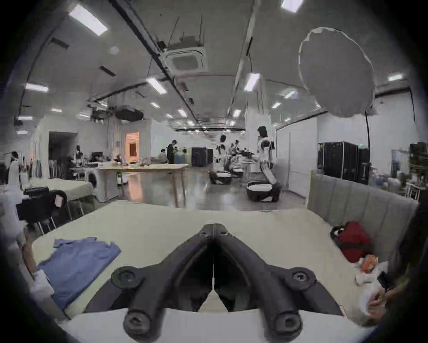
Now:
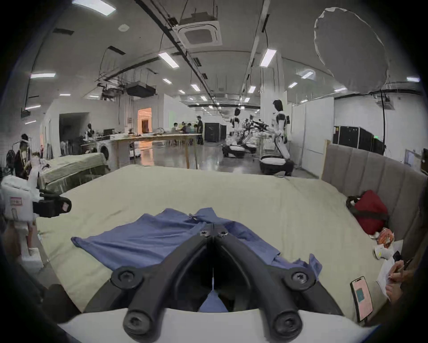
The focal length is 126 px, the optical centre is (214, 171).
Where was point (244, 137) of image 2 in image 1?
[230, 163]
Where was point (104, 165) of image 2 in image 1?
[92, 195]
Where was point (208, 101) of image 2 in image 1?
[194, 125]
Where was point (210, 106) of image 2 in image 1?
[196, 130]
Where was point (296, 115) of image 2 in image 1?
[280, 138]
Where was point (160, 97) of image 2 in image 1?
[147, 122]
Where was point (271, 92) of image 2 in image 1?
[255, 115]
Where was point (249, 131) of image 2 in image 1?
[235, 157]
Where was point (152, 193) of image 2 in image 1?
[144, 240]
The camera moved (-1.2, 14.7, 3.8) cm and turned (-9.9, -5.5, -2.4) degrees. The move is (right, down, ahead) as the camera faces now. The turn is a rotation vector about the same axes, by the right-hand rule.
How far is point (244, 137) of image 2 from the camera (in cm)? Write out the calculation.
In image 1: (230, 163)
Lens distortion: small
With the camera's turn undone = (230, 163) rotated by (9.9, 5.5, 2.4) degrees = (244, 141)
Disparity in y = 141 - 137 = 4 px, too small to triangulate
Estimated depth ~ 480.0 cm
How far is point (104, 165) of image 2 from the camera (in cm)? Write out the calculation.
In image 1: (92, 195)
Lens distortion: too large to triangulate
Estimated depth ~ 153.3 cm
